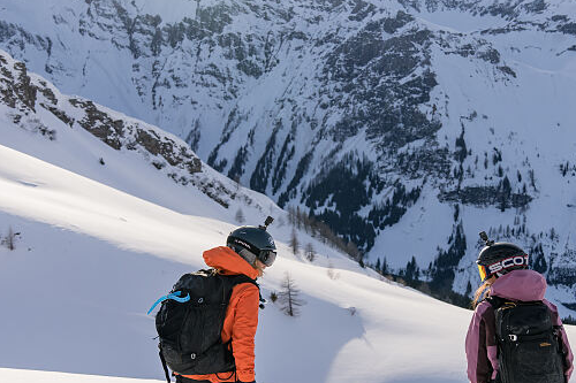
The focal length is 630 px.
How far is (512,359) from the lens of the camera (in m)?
4.74

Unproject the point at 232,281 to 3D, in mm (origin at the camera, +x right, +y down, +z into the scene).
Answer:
(-466, 803, 5439)

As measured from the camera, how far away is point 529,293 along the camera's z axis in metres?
4.87

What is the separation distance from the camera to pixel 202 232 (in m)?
48.0

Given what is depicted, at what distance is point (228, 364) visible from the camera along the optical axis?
5.39 metres

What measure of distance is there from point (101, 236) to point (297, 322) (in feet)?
34.2

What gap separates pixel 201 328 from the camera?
5.32 metres

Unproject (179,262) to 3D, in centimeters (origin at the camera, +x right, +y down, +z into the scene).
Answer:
(-509, 358, 3041)

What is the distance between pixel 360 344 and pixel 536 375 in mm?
26974

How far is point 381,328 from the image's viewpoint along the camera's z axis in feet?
107

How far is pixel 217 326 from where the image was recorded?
533 cm

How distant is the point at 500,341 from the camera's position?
191 inches

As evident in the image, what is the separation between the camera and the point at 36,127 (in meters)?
72.5

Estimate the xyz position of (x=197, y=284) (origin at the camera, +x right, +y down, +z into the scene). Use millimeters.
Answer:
(-752, 822, 5381)
